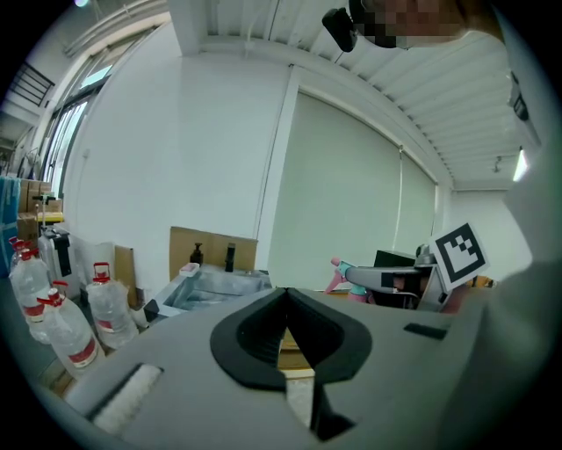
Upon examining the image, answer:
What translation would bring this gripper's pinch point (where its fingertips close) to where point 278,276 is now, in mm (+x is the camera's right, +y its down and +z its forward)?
(-43, 400, 993)

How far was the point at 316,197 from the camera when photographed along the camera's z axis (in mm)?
1143

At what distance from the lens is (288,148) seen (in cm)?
104.1

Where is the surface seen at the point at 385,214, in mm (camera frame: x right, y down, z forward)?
(1292, -128, 1419)

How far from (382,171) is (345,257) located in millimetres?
1158

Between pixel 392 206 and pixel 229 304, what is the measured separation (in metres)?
2.053

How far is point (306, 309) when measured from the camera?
0.079 m

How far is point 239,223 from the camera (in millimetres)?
868

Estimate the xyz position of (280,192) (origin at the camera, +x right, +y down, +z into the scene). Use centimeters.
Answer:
(-1.8, -25.3, 105.1)

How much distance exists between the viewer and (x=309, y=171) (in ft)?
3.634

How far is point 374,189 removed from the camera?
1.335 metres

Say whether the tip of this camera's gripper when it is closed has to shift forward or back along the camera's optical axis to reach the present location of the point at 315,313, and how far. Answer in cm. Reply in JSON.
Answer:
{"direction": "back", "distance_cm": 3.9}

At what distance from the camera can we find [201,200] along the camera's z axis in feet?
2.603

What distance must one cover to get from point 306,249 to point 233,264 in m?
0.649

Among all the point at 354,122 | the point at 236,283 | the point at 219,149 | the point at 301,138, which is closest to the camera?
the point at 236,283

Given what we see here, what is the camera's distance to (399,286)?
129 mm

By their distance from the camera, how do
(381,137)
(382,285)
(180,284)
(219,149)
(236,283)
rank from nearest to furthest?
(382,285) < (180,284) < (236,283) < (219,149) < (381,137)

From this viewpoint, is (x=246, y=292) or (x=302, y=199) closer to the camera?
(x=246, y=292)

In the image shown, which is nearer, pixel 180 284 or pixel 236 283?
pixel 180 284

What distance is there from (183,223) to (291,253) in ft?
2.819

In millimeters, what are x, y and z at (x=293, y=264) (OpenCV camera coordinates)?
(95, 358, 1132)

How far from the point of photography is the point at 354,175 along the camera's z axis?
124.1 centimetres

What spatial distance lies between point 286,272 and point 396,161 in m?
2.093

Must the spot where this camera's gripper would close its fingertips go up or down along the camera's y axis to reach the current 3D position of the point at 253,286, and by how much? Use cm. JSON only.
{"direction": "down", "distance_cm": 31.6}

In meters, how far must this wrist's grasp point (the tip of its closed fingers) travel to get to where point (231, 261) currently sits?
0.726

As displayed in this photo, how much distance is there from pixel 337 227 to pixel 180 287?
1274 mm

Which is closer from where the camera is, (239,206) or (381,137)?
(239,206)
